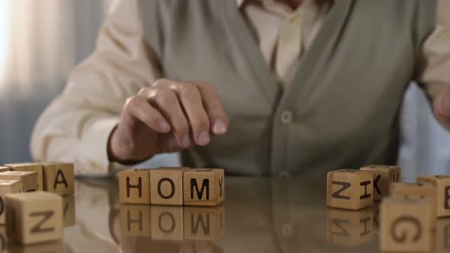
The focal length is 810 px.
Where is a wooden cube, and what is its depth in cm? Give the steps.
Pixel: (33, 217)
Edge pixels: (6, 216), (62, 218)
Size in the image = √((62 − 6)² + (218 − 216)²) = 56 px
True size ≈ 4.4 cm
Depth = focal length × true size / size in the image = 810 × 4.4 / 56 = 63.6 cm
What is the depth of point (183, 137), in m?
0.829
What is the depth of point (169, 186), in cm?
77.8
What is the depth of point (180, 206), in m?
0.776
